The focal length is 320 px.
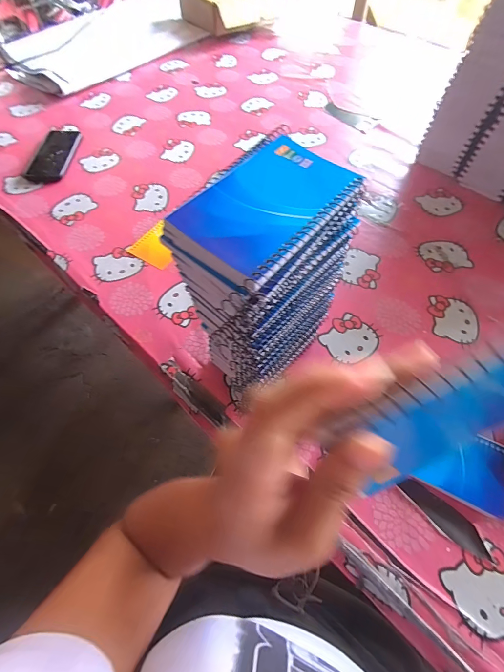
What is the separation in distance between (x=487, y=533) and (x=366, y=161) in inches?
26.96

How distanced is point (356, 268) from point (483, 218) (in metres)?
0.28

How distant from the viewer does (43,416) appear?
131.4 cm

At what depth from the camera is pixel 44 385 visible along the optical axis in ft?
4.40

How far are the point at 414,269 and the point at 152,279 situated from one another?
431 millimetres

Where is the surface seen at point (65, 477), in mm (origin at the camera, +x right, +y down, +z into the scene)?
(-779, 590, 1342)

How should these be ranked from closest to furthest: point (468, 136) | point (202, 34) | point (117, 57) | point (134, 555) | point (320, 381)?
point (320, 381) < point (134, 555) < point (468, 136) < point (117, 57) < point (202, 34)

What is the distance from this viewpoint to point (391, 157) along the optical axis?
708 mm

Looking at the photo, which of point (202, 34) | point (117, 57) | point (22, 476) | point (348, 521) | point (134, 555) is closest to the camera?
point (134, 555)

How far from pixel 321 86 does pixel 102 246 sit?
0.73 metres

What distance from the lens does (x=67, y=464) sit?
1348 mm

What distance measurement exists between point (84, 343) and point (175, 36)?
1.18 metres

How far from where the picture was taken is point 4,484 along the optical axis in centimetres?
123.7

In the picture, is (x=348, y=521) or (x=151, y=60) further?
(x=151, y=60)

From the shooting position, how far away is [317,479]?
0.13m

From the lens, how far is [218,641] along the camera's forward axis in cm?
20.6

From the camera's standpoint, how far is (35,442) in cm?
129.5

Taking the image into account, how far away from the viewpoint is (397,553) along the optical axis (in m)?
0.34

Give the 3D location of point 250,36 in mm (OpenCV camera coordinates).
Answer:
(-4, -951, 1022)

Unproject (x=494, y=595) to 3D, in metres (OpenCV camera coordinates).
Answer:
(0.246, 0.263, 0.326)

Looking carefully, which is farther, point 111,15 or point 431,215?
point 111,15

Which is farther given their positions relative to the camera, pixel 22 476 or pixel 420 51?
pixel 22 476

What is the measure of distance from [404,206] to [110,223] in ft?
1.82
